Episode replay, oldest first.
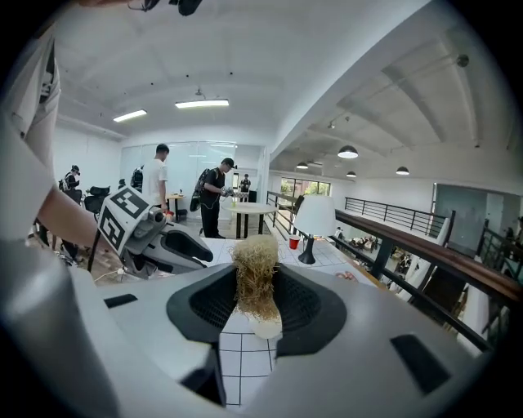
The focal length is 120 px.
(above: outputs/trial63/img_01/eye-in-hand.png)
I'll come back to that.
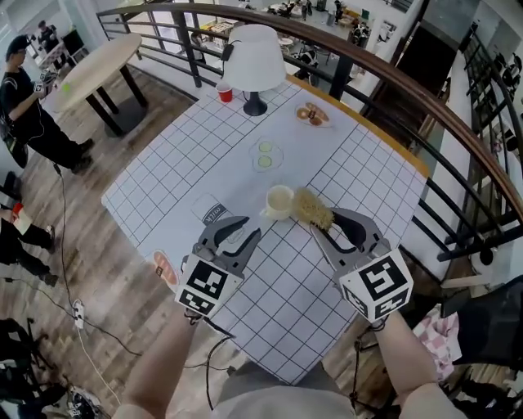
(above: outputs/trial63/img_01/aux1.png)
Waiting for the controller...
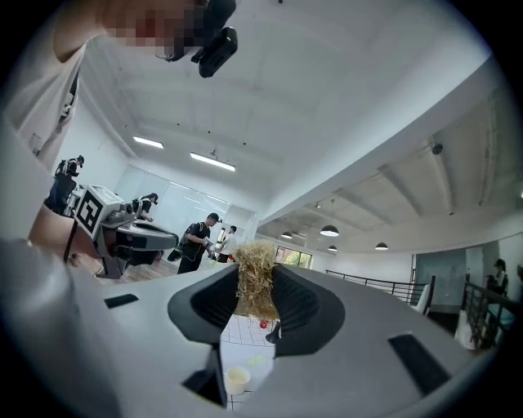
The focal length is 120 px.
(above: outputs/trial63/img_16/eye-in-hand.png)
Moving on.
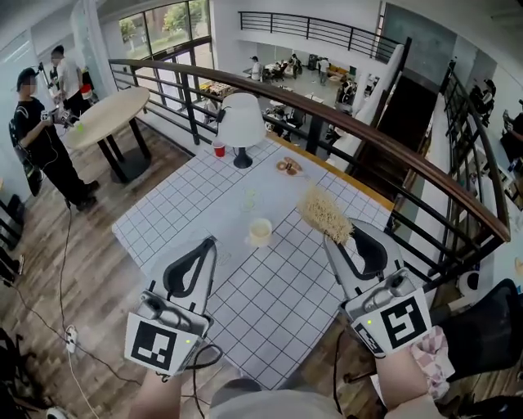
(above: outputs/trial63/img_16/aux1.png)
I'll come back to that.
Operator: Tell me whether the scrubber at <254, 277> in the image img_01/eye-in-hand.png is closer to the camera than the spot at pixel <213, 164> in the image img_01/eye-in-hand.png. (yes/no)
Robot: yes
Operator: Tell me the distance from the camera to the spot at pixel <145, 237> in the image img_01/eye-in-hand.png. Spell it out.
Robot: fifteen centimetres
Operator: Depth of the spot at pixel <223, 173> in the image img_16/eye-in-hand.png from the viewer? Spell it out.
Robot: four hundred centimetres
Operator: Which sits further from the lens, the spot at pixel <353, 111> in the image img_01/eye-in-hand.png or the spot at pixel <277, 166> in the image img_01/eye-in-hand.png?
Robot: the spot at pixel <277, 166> in the image img_01/eye-in-hand.png
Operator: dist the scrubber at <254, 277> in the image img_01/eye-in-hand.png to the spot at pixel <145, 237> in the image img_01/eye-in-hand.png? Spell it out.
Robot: eighteen centimetres
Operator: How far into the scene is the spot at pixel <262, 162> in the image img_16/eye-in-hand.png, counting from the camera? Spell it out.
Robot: three hundred sixty-four centimetres
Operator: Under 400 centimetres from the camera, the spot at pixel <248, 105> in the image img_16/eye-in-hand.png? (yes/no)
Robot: yes
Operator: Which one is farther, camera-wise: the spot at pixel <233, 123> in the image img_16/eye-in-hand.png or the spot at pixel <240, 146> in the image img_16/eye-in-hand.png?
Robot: the spot at pixel <240, 146> in the image img_16/eye-in-hand.png
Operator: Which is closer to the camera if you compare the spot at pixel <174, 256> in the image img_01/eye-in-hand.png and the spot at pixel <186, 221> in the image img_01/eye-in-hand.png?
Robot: the spot at pixel <174, 256> in the image img_01/eye-in-hand.png
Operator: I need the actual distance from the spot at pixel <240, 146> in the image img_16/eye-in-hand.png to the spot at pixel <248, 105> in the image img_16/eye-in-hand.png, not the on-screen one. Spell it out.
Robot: one hundred twenty-seven centimetres
